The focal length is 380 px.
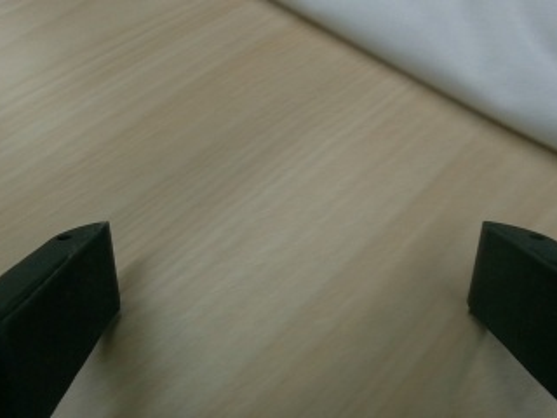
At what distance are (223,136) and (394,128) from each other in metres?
0.058

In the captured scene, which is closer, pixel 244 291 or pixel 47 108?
pixel 244 291

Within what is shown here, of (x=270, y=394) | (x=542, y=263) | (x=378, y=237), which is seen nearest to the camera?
(x=542, y=263)

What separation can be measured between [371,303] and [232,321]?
1.49 inches

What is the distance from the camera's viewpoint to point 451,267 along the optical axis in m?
0.109

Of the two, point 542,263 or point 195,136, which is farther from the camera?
point 195,136

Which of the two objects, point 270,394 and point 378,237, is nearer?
point 270,394

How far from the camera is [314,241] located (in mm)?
112

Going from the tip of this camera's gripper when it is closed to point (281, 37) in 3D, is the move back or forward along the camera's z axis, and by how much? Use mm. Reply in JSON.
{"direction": "forward", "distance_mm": 35}

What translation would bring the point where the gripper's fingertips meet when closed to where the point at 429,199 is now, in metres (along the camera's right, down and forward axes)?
(0.042, -0.011, 0.005)

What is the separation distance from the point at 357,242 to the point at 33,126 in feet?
0.370

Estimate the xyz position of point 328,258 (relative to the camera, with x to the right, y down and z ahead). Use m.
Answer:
(0.014, 0.014, 0.109)

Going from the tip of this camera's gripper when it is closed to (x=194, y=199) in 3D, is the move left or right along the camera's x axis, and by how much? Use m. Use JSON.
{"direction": "left", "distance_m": 0.031}

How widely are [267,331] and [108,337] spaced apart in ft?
0.136

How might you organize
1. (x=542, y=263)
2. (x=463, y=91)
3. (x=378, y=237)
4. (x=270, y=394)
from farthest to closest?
(x=463, y=91) > (x=378, y=237) > (x=270, y=394) > (x=542, y=263)

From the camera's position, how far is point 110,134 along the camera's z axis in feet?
0.407

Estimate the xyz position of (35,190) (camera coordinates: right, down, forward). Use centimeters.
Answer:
(-7.5, -0.6, 11.3)

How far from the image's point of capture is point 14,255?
104mm

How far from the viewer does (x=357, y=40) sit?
148 millimetres

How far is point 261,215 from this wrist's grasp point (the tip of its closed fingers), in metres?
0.012

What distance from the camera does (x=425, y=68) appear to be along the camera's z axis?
0.460ft

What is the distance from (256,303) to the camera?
10.3 centimetres

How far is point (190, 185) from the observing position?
118mm

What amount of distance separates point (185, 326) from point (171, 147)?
0.058 m

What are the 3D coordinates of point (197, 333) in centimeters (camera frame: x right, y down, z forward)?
(-2.1, 3.3, 9.9)

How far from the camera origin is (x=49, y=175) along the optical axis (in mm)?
116

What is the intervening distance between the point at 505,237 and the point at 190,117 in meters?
0.100
